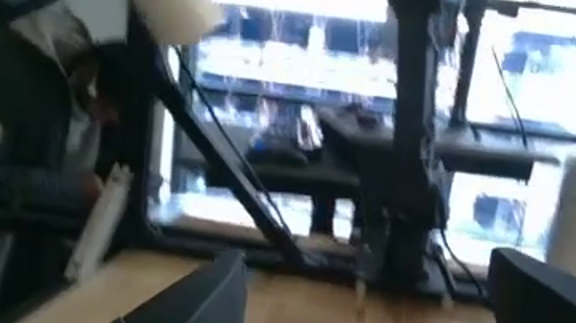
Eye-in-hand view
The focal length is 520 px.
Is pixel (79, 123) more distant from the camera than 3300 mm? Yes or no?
no

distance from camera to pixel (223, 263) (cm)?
9.9 cm, roughly.

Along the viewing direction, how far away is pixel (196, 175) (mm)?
Its depth is about 964 mm.

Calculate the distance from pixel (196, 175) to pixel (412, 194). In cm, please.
About 46.8 cm apart.

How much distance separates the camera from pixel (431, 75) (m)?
I'd say 0.568 m.

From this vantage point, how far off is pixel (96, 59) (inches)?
Its depth is about 48.7 in.

